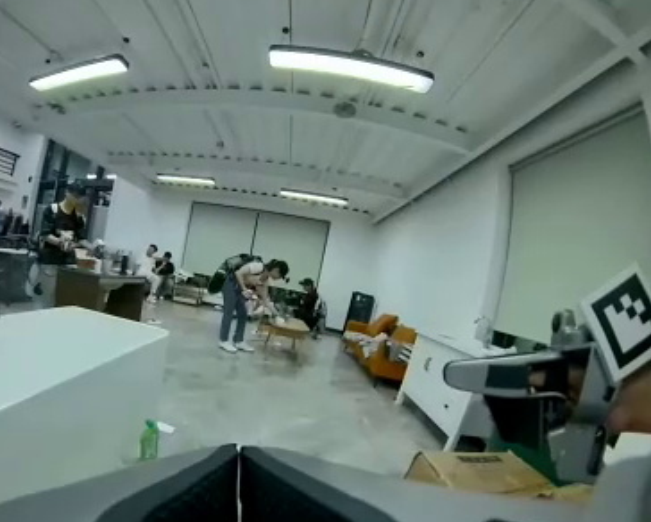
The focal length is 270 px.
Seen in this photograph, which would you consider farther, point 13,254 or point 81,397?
point 13,254

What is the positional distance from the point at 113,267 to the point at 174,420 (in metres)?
1.49

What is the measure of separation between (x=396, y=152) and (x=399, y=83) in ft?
5.88

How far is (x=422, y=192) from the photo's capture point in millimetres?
4600

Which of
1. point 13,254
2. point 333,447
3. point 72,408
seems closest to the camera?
point 72,408

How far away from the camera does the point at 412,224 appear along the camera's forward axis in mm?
4836

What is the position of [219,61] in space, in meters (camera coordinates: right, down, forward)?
(-0.865, -1.984, 2.268)

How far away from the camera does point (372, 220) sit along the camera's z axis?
5720mm

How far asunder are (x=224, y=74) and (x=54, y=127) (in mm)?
3068

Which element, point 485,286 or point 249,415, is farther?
point 485,286

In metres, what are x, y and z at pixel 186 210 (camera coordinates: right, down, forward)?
(-2.636, -1.100, 4.866)

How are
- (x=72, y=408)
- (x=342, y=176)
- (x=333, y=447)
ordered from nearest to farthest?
(x=72, y=408)
(x=333, y=447)
(x=342, y=176)

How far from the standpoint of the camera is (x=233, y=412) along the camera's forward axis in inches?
63.30

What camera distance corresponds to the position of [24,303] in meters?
2.28

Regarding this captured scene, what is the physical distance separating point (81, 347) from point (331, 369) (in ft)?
9.92

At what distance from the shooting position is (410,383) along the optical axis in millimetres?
2573

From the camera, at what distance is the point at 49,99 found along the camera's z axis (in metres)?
2.24

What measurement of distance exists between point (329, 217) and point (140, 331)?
4.73m

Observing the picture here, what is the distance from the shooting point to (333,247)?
5.54 meters

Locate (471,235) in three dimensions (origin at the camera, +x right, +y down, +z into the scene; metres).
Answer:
(1.670, -0.326, 3.180)

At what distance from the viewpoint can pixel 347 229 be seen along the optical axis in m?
5.62

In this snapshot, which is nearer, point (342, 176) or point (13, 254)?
point (13, 254)

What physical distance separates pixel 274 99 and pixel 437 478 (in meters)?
3.27
